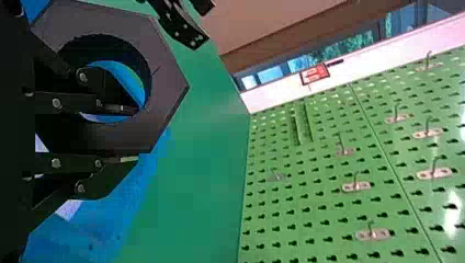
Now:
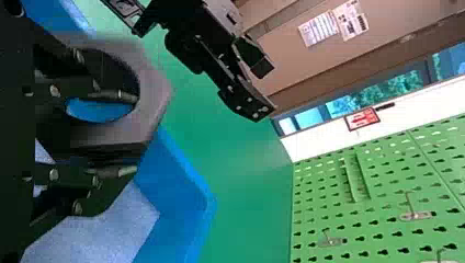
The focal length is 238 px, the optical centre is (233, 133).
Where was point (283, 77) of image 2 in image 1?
[245, 32]
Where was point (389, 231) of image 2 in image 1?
[324, 165]
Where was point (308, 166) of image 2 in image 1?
[263, 116]
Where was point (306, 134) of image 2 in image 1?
[265, 88]
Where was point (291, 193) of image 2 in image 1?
[247, 140]
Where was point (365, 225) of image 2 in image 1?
[306, 162]
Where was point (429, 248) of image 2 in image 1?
[351, 174]
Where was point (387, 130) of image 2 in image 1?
[334, 84]
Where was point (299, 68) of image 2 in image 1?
[262, 23]
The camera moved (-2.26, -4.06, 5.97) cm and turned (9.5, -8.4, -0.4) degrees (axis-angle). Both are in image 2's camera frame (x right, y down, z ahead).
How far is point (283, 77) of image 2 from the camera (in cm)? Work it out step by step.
Same point in image 1: (245, 32)
Lens distortion: small
Without the rotation = (245, 32) rotated by (-9.5, 8.4, 0.4) degrees = (280, 75)
Parallax in x = 280 - 283 = -3 px, too small to triangulate
Depth by eye ≈ 243.2 cm
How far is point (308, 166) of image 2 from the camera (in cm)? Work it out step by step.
Same point in image 1: (263, 116)
Lens distortion: small
Without the rotation = (263, 116) rotated by (-9.5, 8.4, 0.4) degrees = (300, 156)
Parallax in y = 156 - 166 = -10 px
Pixels from centre = 156 - 133 = 23 px
Depth = (focal length · move down - pixels from centre · move ahead) / parallax = (238 · (-4.06) - 23 · 5.97) / (-10) = (-966.28 - 137.31) / (-10) = -1103.59 / (-10) = 110.4 cm
